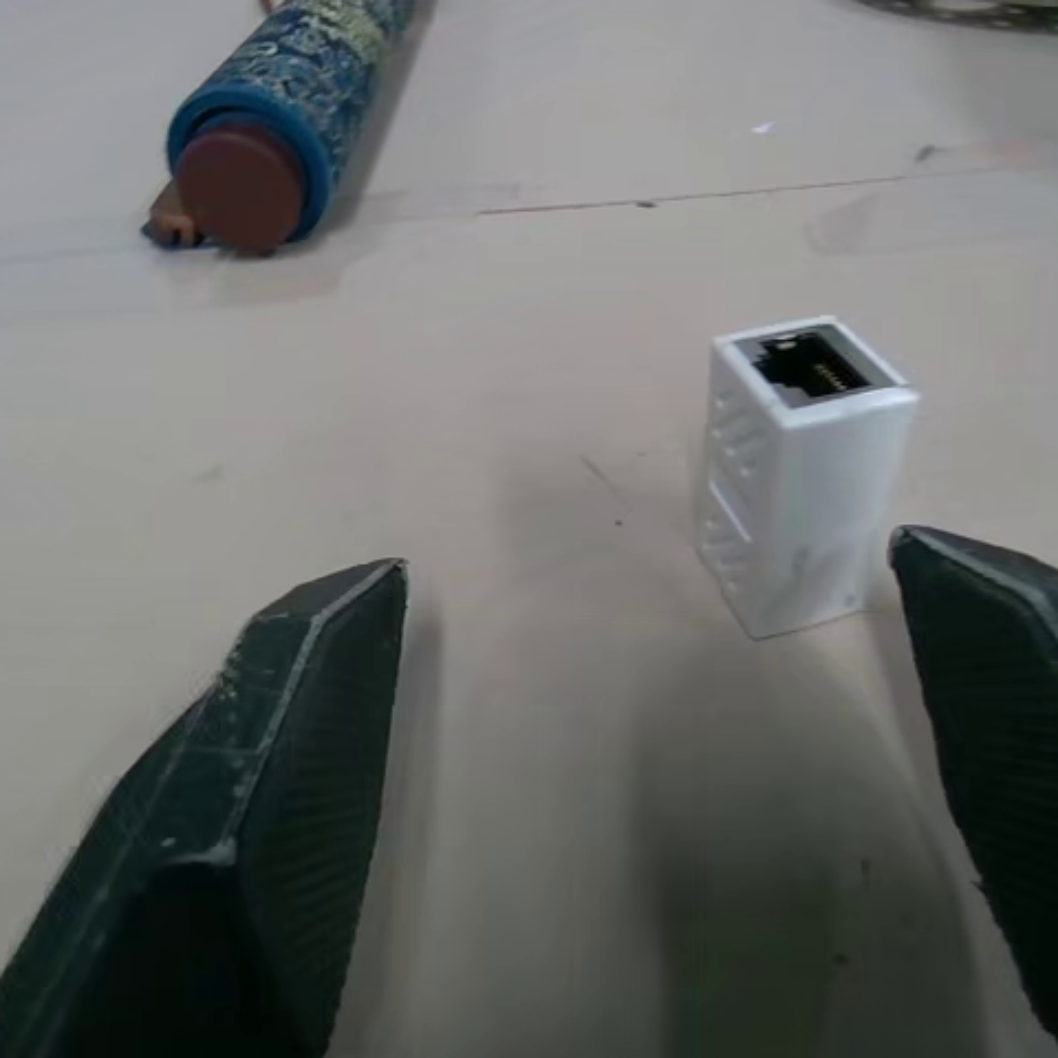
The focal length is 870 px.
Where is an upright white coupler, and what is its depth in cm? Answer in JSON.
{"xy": [803, 470], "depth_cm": 9.6}
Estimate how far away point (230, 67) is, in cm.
18.8
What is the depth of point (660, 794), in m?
0.097
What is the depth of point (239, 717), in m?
0.065
